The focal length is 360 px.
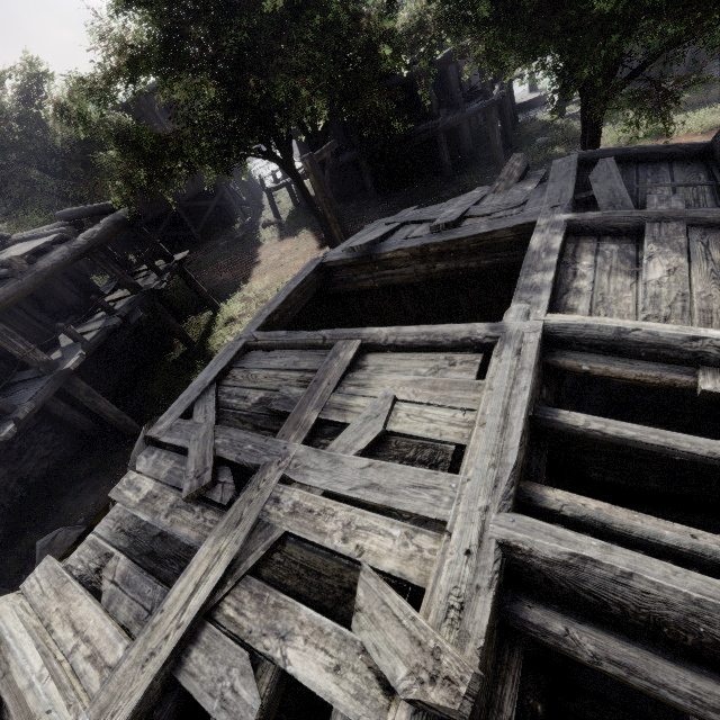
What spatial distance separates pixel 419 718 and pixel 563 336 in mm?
3260

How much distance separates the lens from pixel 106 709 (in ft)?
8.55

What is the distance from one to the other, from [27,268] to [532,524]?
13.3 metres

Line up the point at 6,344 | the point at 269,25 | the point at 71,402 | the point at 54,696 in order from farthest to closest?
the point at 71,402
the point at 269,25
the point at 6,344
the point at 54,696

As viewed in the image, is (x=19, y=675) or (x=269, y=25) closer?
(x=19, y=675)

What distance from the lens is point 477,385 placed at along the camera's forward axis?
3.61 metres

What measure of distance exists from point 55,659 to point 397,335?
4.47 meters

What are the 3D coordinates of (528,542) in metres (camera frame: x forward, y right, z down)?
(2.38, 1.11, 1.21)

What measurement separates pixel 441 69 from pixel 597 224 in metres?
16.1

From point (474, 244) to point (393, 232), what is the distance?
2.08 metres

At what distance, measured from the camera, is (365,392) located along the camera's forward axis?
13.6 feet

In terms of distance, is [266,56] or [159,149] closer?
[266,56]

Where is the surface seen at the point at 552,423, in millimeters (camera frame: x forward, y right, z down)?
(3189, 1709, 563)

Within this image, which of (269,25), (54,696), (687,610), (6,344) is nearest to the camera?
(687,610)

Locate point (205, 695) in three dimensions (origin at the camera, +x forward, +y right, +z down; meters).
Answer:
(2.52, -1.08, 2.35)

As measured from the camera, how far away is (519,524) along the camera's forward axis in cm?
248

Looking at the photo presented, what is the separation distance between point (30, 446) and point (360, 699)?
1276 centimetres

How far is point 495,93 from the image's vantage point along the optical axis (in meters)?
16.0

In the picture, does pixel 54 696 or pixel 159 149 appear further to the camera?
pixel 159 149

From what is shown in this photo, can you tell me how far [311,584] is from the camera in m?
2.84

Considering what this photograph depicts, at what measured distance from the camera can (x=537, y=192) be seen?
236 inches

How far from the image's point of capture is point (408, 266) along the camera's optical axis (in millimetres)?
6688

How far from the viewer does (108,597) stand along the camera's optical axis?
11.5ft
